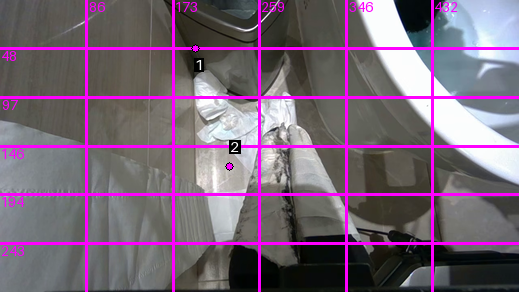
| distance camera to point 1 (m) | 0.60 |
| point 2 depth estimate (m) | 0.70 |
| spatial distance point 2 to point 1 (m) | 0.30 |
